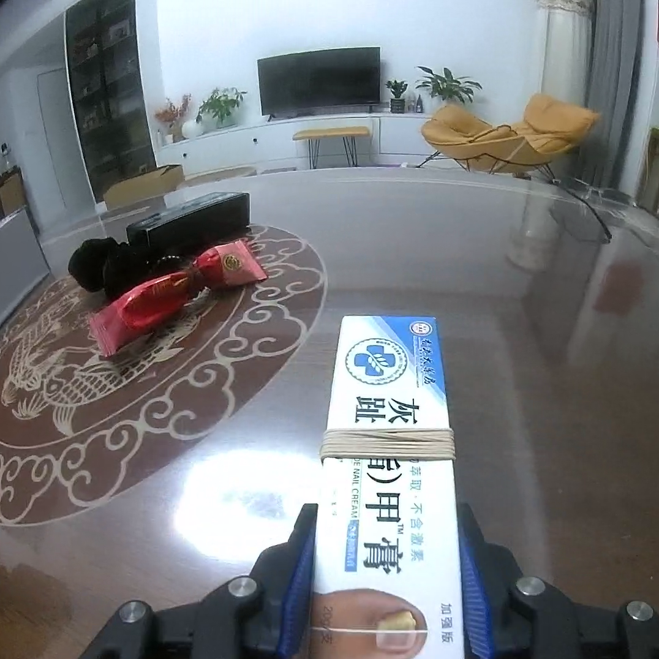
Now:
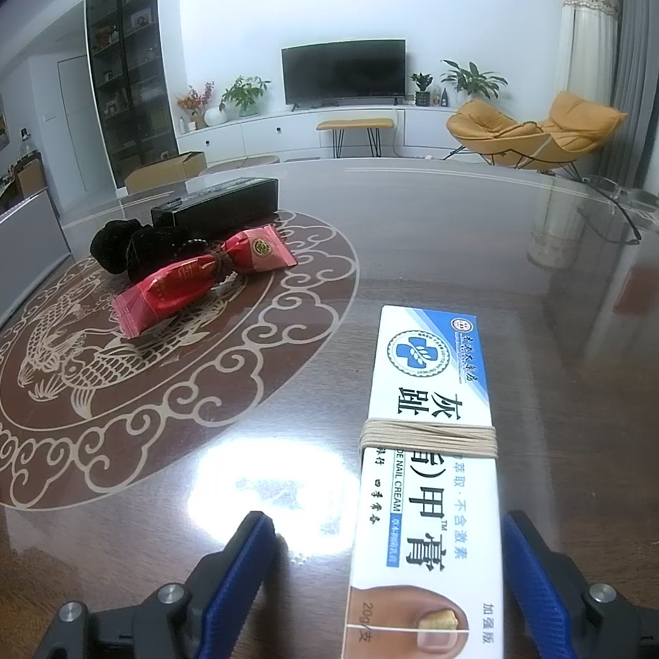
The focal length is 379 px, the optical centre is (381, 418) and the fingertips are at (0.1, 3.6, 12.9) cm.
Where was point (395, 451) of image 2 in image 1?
[352, 459]
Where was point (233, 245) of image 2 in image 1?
[205, 262]
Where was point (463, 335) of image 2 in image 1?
[422, 338]
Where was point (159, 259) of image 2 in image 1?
[134, 277]
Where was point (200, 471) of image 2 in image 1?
[176, 483]
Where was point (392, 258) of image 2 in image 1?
[362, 268]
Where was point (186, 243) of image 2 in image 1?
[160, 260]
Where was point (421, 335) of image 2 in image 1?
[379, 342]
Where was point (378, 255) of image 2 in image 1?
[348, 265]
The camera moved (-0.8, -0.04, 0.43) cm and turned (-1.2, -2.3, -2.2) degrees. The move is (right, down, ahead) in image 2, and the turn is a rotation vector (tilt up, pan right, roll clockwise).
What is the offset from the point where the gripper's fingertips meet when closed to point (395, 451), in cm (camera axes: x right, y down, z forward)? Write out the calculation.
Same point in image 1: (352, 459)
Lens distortion: small
Corrected for the turn = (352, 459) rotated by (1.2, 2.3, 2.2) degrees = (366, 450)
Shift in x = 366 - 395 = -29 px
Pixels from centre = 366 - 381 = -15 px
Depth = (focal length * move right - pixels from centre * move ahead) / shift = (379 * (-0.8) - (-15) * 0.43) / (-29) = (-303.2 - (-6.45)) / (-29) = -296.75 / (-29) = 10.2 cm
Right of the camera = (x - centre x) * depth / focal length = (395 - 381) * 10.2 / 379 = 0.4 cm
Down from the camera = (y - centre y) * depth / focal length = (451 - 418) * 10.2 / 379 = 0.9 cm
Offset = (right, down, depth) - fingertips = (0.4, 0.9, 10.2) - (0.1, 3.6, 12.9) = (0.3, -2.7, -2.7) cm
Between the fingers? no
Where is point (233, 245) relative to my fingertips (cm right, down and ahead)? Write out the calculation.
Same point in image 1: (205, 262)
Lens distortion: too large to triangulate
Estimated depth ≈ 20.6 cm
Right of the camera ≈ -9.3 cm
Down from the camera ≈ -10.8 cm
Offset = (right, down, depth) - fingertips = (-9.3, -10.8, 20.6) - (0.1, 3.6, 12.9) = (-9.4, -14.4, 7.7) cm
Between the fingers? no
